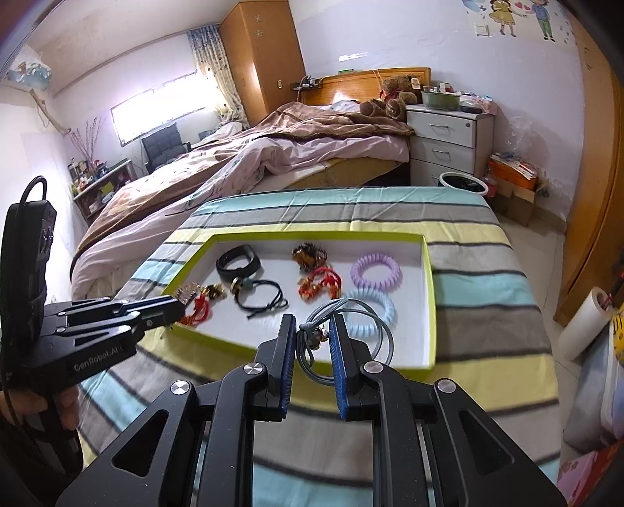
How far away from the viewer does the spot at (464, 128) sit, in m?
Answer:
approx. 0.815 meters
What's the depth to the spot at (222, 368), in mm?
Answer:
approx. 197 millimeters
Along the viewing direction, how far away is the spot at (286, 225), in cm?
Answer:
approx. 36.5 centimeters
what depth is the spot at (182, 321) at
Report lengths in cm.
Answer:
approx. 24.3 centimeters
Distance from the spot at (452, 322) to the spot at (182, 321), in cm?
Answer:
approx. 28.1 centimeters
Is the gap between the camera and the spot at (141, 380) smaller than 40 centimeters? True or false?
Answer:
true
